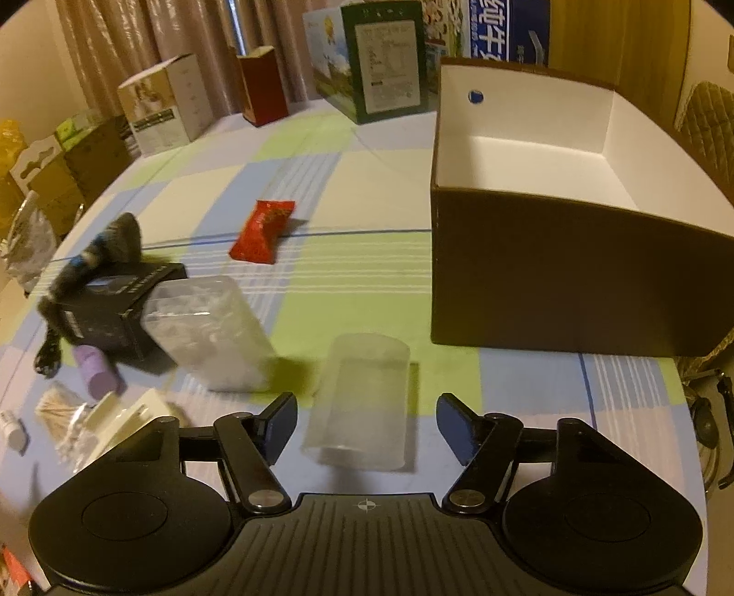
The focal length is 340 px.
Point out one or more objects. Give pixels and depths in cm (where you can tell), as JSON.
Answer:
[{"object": "red snack wrapper", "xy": [264, 231], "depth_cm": 29.5}, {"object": "checked worktop", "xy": [375, 285], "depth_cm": 26.4}, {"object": "clear plastic lid-like cup", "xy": [362, 403]}]

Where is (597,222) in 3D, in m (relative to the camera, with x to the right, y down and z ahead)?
(0.102, -0.042, 0.123)

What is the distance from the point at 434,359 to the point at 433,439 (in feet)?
0.177

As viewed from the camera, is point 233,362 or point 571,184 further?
point 571,184

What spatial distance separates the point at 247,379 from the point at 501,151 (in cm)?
39.0

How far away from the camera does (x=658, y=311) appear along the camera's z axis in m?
0.152

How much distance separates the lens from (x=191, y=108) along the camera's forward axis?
0.535 m

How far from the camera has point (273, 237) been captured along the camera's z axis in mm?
307

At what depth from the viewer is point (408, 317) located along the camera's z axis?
0.241 metres

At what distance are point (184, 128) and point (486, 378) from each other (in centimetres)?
67.4

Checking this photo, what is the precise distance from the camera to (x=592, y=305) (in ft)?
0.534

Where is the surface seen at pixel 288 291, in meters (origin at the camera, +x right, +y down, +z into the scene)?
(-0.061, -0.021, 0.272)

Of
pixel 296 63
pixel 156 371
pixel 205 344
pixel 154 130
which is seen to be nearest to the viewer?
pixel 205 344

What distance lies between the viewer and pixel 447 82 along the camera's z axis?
13.79 inches

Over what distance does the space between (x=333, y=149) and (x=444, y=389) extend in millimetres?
364

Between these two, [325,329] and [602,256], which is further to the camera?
[325,329]

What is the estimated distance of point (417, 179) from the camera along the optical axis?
13.92 inches

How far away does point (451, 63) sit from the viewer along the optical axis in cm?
32.7
